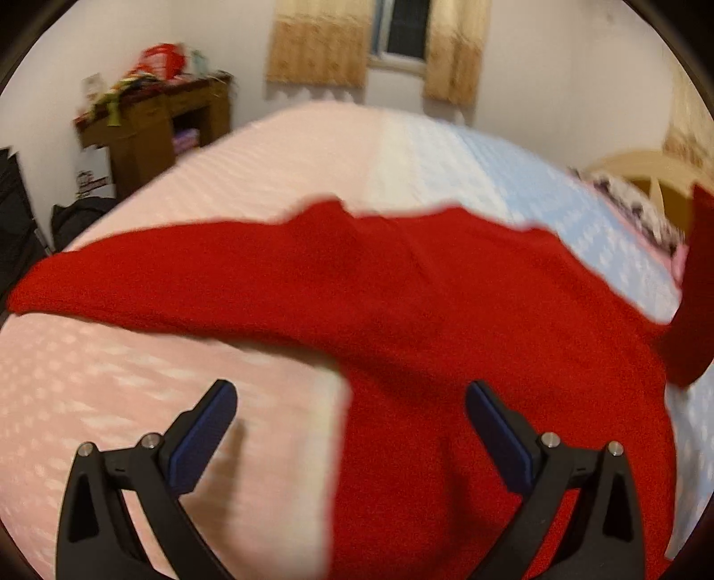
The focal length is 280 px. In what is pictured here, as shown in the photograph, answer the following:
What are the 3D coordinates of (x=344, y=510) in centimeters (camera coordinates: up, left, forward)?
(-9.3, 0.2, 9.9)

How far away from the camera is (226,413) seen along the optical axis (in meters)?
0.097

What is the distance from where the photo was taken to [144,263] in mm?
180

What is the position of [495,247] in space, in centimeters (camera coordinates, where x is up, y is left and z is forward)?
(6.2, -15.5, 25.5)

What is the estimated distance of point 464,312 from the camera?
0.184 metres

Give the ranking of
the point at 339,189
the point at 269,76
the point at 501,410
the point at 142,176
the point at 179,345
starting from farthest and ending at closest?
1. the point at 269,76
2. the point at 142,176
3. the point at 339,189
4. the point at 179,345
5. the point at 501,410

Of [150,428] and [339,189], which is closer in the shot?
[150,428]

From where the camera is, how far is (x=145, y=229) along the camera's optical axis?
0.696 feet

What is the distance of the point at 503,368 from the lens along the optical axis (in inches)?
6.07

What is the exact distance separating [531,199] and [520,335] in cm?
42.5

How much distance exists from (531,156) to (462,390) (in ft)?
3.899

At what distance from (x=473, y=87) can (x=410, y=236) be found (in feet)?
6.805

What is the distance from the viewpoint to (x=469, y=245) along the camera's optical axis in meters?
0.252

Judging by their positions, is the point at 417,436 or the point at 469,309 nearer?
the point at 417,436

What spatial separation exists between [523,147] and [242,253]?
2431 millimetres

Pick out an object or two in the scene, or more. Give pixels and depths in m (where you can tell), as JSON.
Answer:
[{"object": "bed cover", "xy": [111, 401]}, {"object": "cluttered wooden desk", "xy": [151, 125], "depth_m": 0.947}, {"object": "red knit sweater", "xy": [402, 303], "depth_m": 0.181}]

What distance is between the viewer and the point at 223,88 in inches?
55.61

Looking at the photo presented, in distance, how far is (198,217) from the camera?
24.1 cm
